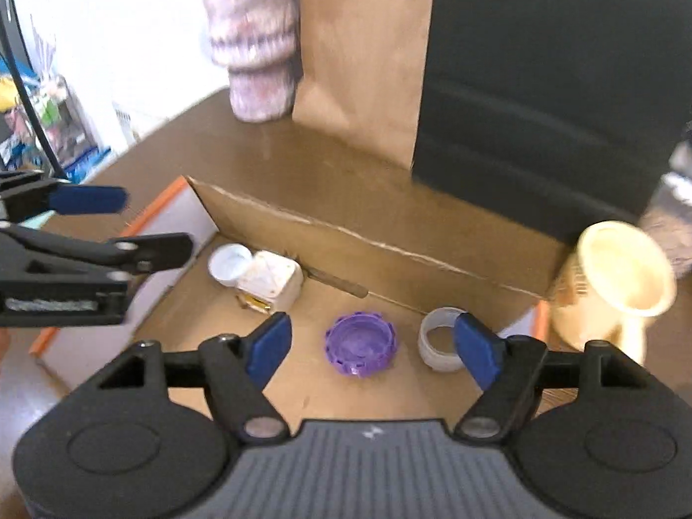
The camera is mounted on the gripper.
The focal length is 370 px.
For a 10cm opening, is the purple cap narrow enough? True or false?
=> True.
